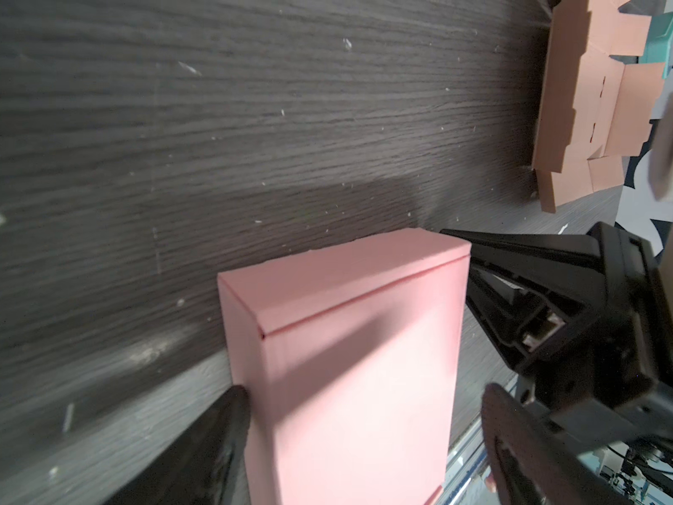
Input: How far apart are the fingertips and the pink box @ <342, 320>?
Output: About 0.027 metres
